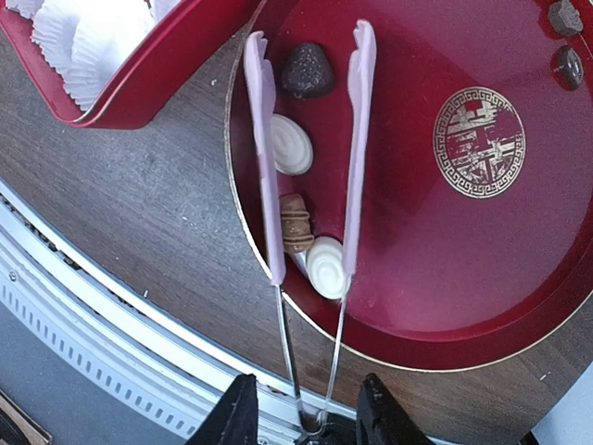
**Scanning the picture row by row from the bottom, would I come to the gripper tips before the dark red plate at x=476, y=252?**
Yes

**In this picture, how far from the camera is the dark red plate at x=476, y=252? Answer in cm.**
Around 18.8cm

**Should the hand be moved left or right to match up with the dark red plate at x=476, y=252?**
Right

